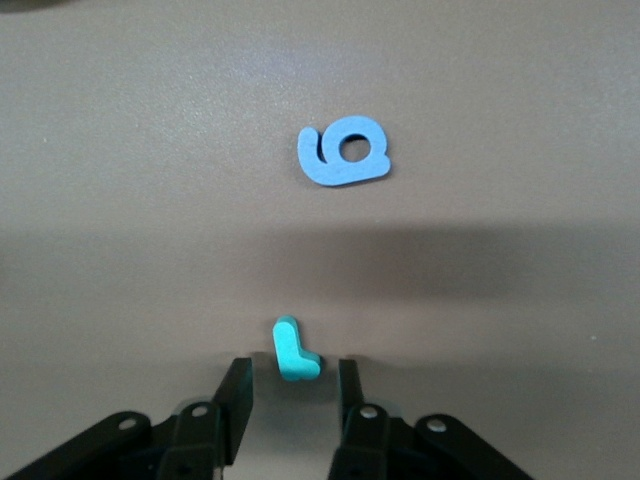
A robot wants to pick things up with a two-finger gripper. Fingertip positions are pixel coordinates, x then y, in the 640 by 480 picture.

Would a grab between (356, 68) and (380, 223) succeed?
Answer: Yes

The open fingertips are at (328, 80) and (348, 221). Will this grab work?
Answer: Yes

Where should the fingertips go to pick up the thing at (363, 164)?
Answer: [[336, 89], [346, 211]]

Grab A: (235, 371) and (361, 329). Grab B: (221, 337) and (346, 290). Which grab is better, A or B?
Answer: A

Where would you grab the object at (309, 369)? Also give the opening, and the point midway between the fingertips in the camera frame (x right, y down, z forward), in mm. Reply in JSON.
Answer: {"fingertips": [[239, 348], [360, 348]], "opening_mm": 51, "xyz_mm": [-10, 45, 162]}

